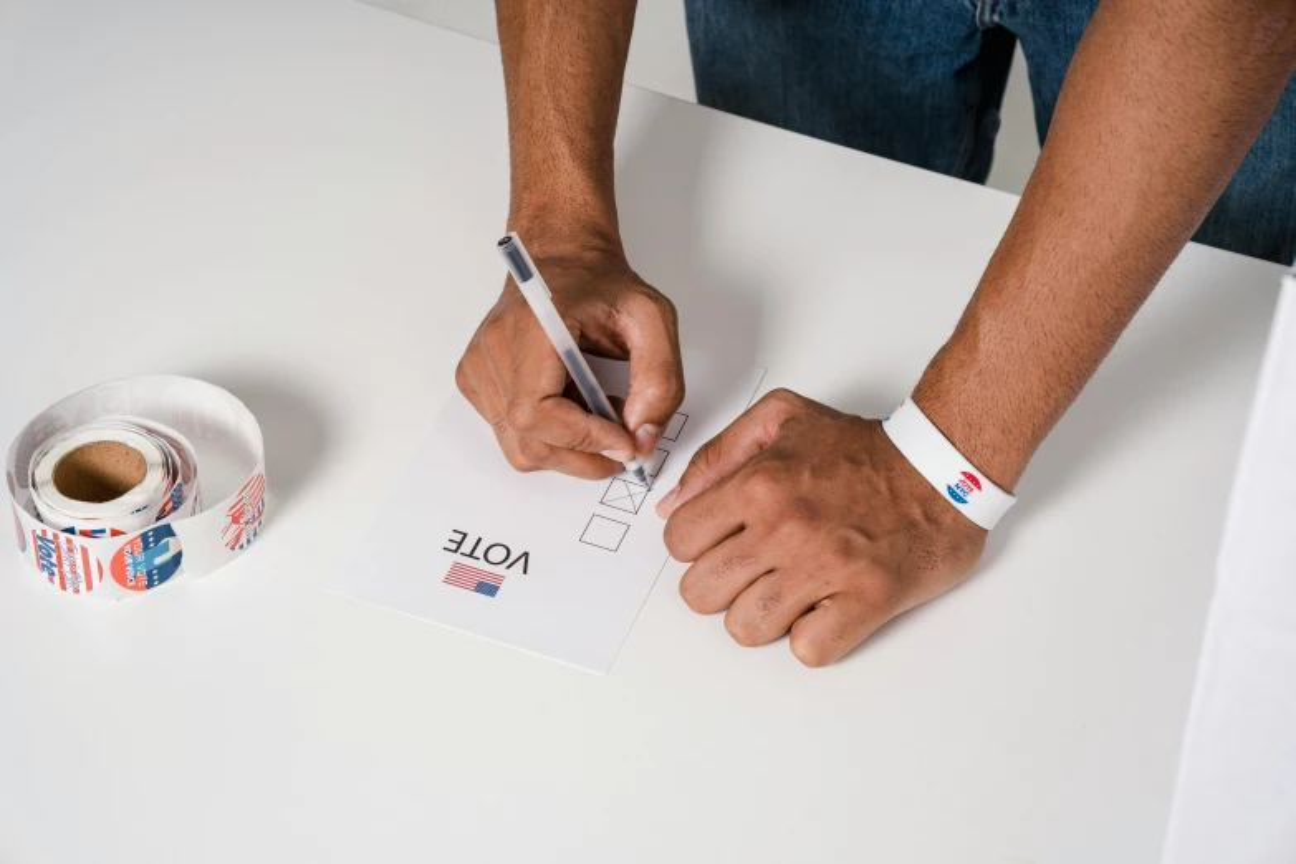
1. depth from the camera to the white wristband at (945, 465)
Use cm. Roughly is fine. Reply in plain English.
The white wristband at (945, 465) has a depth from the camera of 100 cm.
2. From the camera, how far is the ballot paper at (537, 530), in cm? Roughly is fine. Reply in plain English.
The ballot paper at (537, 530) lies at roughly 100 cm from the camera.
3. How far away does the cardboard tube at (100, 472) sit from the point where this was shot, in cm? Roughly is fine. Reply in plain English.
Along the camera's viewing axis, the cardboard tube at (100, 472) is 96 cm out.
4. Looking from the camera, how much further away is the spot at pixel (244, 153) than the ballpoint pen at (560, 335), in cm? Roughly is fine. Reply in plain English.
The distance from the camera to the spot at pixel (244, 153) exceeds that to the ballpoint pen at (560, 335) by 18 cm.
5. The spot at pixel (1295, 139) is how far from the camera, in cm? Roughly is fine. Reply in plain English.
The spot at pixel (1295, 139) is at a depth of 116 cm.
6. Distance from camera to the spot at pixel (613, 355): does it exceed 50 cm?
yep
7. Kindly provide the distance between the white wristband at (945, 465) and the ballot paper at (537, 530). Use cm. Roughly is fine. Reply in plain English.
The straight-line distance between the white wristband at (945, 465) and the ballot paper at (537, 530) is 19 cm.
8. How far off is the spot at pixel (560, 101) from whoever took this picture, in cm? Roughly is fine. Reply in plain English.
The distance from the camera to the spot at pixel (560, 101) is 111 cm.
